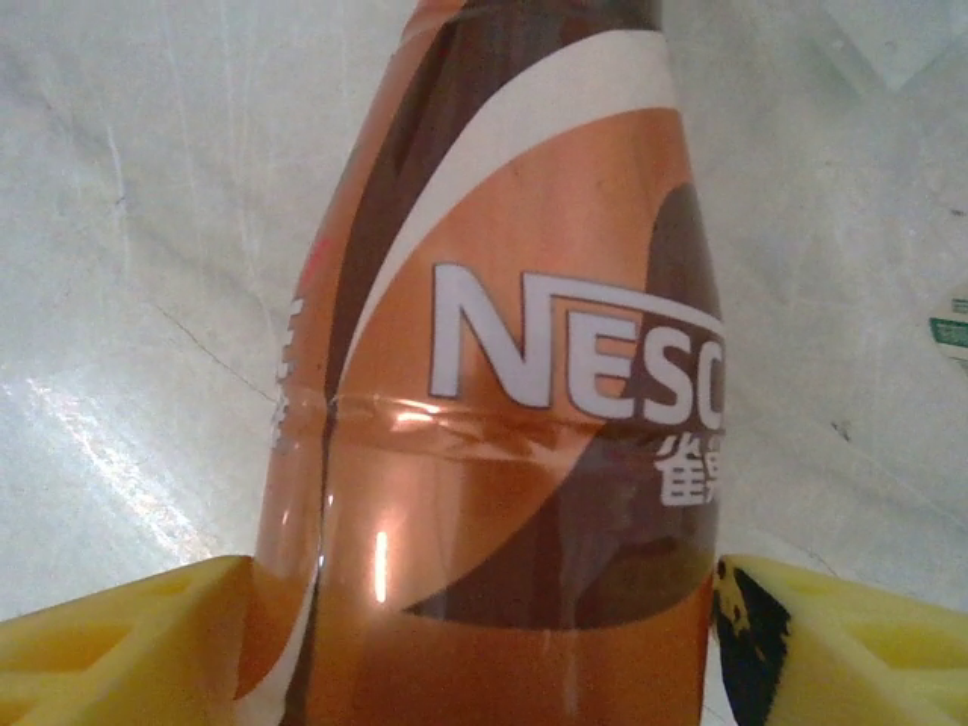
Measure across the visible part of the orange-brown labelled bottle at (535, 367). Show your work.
Actual size ≈ 5.5 cm
Endpoints: (285, 353), (721, 379)
Size in the image = √((721 − 285)² + (379 − 353)²) = 437 px
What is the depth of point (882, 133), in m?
0.105
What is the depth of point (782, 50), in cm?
10.5
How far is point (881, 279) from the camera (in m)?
0.108
